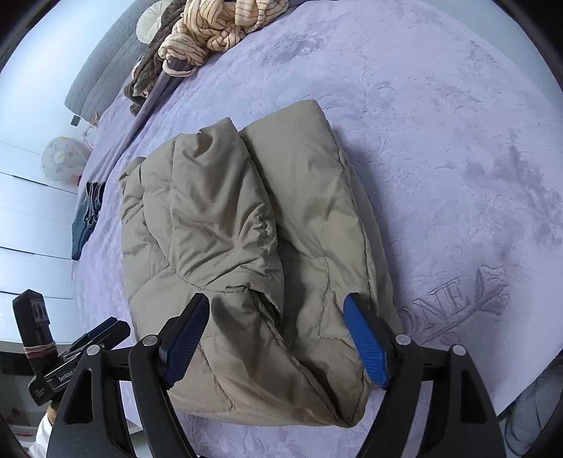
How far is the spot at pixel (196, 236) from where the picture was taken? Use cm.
About 14.9 cm from the camera.
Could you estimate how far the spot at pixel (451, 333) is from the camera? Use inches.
The spot at pixel (451, 333) sits about 4.9 in away.
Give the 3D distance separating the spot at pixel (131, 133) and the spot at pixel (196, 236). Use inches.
Approximately 27.2 in.
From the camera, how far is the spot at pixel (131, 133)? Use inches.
Maybe 21.5 in.
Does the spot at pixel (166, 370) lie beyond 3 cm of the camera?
Yes
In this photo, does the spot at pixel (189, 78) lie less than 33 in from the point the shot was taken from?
Yes
